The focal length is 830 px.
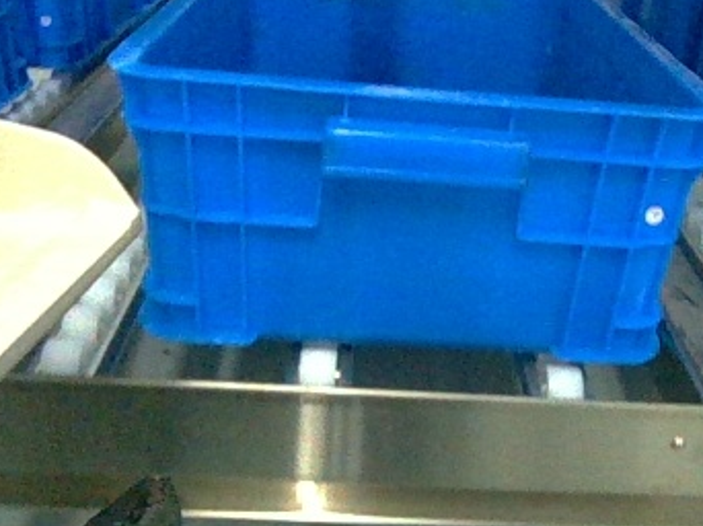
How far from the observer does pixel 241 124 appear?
1.382ft

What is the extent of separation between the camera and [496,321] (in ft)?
1.597

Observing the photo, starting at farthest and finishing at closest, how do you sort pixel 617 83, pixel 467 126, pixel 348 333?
pixel 617 83 → pixel 348 333 → pixel 467 126

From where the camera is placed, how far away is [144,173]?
44.7 centimetres

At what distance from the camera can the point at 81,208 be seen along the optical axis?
0.314m

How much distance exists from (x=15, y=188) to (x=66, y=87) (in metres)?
0.661

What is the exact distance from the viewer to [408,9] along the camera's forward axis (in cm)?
81.0

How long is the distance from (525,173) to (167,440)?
238 millimetres

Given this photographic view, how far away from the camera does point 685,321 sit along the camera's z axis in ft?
1.670

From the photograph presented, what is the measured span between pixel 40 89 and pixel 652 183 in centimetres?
68.1

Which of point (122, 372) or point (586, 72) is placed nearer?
point (122, 372)

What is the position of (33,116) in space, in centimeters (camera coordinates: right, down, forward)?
(-31.0, -14.4, 84.9)

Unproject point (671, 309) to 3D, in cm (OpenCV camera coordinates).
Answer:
(21.0, 3.1, 52.4)

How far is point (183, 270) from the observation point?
0.476 m

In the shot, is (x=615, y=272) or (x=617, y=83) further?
(x=617, y=83)

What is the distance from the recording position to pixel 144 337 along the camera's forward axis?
0.543 m

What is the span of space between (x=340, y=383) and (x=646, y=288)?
19.1cm

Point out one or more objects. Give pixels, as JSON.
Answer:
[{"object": "rail", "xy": [475, 444]}]
